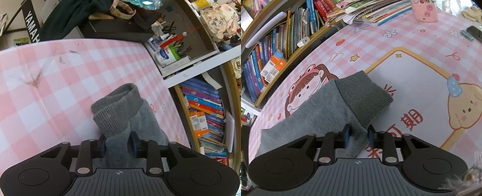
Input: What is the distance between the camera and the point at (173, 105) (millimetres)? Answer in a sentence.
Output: The depth is 494 mm.
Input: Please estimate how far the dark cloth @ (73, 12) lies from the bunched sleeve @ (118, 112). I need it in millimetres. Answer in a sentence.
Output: They're about 267 mm apart.
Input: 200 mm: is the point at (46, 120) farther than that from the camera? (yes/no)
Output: no
